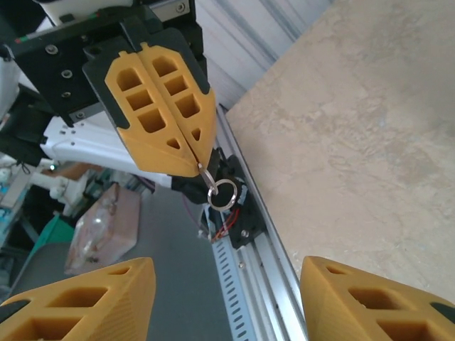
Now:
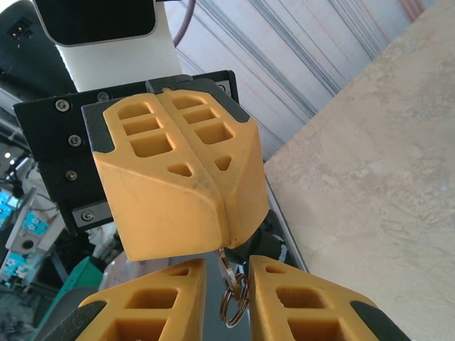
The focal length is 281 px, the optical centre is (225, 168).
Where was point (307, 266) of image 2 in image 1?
[264, 202]
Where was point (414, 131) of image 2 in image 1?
[362, 73]
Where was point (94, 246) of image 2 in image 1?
[63, 205]
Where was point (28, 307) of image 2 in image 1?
[2, 270]
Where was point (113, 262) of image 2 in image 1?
[84, 216]
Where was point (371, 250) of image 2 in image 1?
[319, 183]
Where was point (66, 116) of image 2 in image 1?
moved
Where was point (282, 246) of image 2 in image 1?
[243, 186]
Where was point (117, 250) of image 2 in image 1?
[88, 207]
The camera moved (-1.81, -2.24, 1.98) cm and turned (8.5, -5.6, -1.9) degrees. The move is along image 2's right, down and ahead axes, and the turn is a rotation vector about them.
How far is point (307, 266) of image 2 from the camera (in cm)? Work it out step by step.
In image 1: (264, 202)
Lens distortion: small
Corrected for the turn = (264, 202) rotated by (-8.5, 5.6, 1.9) degrees = (292, 248)
Disparity in y = 248 - 266 = -18 px
Pixels from centre = 248 - 168 = 80 px
Depth = (focal length × move down - pixels from centre × move ahead) / disparity = (281 × (-2.24) - 80 × 1.98) / (-18) = (-629.44 - 158.4) / (-18) = -787.84 / (-18) = 43.8 cm
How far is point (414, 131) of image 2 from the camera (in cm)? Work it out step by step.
In image 1: (362, 73)
Lens distortion: small
Corrected for the turn = (362, 73) rotated by (-8.5, 5.6, 1.9) degrees = (394, 119)
Disparity in x = 394 - 414 = -20 px
Pixels from centre = 394 - 225 = 169 px
Depth = (focal length × move right - pixels from centre × move ahead) / disparity = (281 × (-1.81) - 169 × 1.98) / (-20) = (-508.61 - 334.62) / (-20) = -843.23 / (-20) = 42.2 cm
